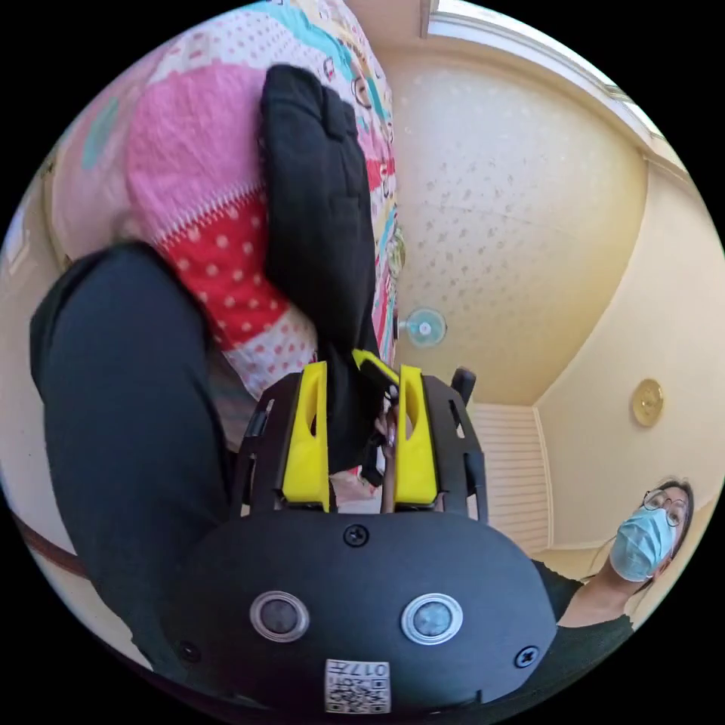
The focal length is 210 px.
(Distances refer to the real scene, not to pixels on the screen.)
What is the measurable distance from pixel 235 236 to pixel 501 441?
116.33 inches

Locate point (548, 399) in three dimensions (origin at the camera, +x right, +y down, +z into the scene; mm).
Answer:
(2346, 370, 2126)

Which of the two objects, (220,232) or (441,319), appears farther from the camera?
(441,319)

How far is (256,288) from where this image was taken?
0.147m

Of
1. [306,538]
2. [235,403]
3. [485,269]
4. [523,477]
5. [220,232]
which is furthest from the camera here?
[523,477]

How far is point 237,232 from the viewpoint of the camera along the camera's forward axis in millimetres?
111

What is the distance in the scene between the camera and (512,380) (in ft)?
7.047

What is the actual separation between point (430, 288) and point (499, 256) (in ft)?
1.930

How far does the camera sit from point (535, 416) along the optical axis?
236.6 centimetres

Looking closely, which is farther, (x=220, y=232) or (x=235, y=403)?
(x=235, y=403)

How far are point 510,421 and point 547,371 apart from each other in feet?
2.712

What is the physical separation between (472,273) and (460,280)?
11.1 centimetres

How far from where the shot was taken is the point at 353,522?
0.160ft

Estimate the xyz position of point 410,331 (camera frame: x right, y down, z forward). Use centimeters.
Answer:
(34.9, -30.3, 162.3)

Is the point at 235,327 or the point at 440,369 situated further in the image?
the point at 440,369

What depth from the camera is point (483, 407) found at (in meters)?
2.559

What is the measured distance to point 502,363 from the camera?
199.0 cm

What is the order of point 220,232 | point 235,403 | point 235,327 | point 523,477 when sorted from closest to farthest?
point 220,232 < point 235,327 < point 235,403 < point 523,477

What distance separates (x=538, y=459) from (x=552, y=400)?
0.766 metres

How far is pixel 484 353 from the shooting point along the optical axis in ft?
6.383

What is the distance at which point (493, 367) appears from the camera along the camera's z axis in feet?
6.749

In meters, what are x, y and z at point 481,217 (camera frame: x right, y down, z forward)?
(0.760, -1.002, 1.065)

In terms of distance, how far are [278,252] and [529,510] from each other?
3.048 m
